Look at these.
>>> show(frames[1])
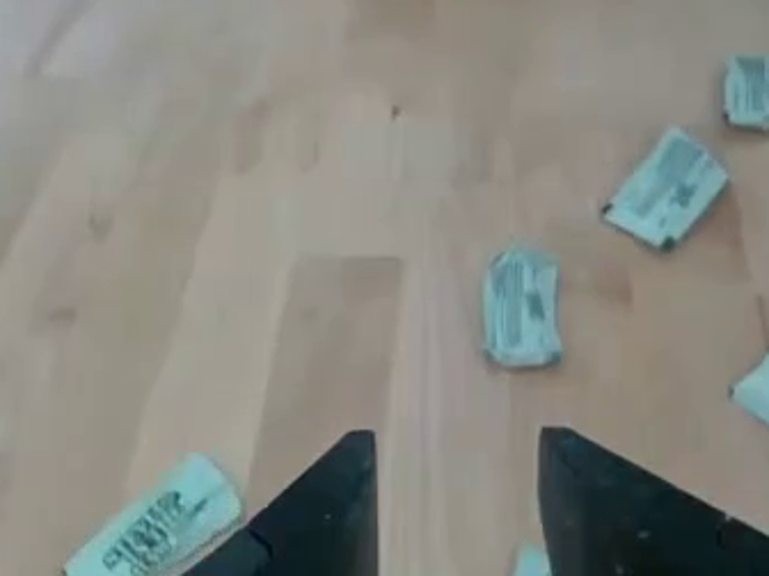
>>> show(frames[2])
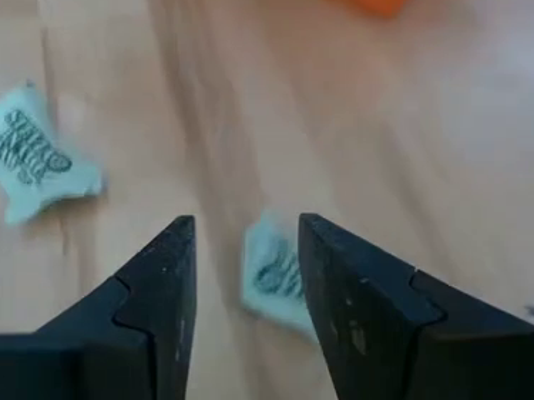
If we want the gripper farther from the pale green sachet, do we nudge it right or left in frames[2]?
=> Right
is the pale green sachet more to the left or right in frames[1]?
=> Left
